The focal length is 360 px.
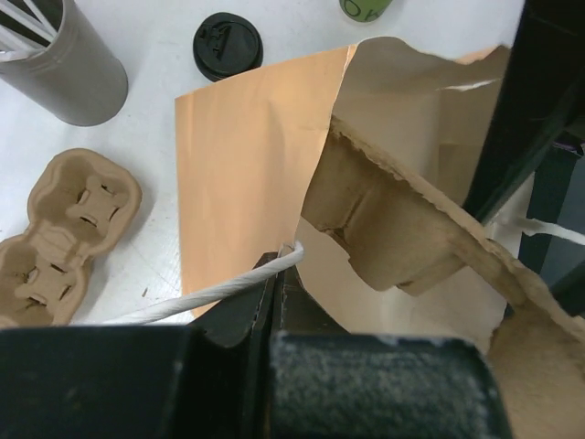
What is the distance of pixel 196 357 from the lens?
0.128 ft

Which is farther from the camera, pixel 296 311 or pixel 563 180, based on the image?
pixel 563 180

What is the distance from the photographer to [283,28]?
482mm

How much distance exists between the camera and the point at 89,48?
0.35m

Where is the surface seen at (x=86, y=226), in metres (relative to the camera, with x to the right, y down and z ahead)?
(-0.238, 0.003, 0.415)

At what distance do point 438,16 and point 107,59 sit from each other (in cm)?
44.4

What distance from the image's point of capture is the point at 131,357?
0.104ft

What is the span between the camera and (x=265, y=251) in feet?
0.49

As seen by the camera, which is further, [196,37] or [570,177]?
[570,177]

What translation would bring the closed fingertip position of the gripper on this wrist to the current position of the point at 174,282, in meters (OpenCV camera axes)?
(-0.140, 0.056, 0.299)

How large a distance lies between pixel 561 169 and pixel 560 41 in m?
0.54

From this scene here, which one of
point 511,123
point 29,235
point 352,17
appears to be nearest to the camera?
point 511,123

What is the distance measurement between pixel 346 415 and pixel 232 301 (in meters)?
0.07

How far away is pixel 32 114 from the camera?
440 millimetres

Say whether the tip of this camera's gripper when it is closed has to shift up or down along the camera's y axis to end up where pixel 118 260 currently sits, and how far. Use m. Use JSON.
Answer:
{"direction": "down", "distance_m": 0.028}

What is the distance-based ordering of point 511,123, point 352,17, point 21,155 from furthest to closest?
point 352,17, point 21,155, point 511,123

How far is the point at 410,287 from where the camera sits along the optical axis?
0.15 meters

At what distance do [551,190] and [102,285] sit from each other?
625 millimetres

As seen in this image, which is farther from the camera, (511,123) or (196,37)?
(196,37)

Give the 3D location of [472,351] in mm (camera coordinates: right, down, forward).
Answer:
(17, 12, 33)

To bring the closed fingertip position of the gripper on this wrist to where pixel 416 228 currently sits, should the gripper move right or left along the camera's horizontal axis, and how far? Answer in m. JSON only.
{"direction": "right", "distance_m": 0.052}

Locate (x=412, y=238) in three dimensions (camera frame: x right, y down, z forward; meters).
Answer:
(0.046, 0.006, 0.136)

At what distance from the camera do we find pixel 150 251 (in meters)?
0.45

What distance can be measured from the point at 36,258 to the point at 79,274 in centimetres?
7.2

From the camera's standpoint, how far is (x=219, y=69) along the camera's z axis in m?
0.45

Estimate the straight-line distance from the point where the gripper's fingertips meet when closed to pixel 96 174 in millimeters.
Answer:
351

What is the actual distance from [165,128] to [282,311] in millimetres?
427
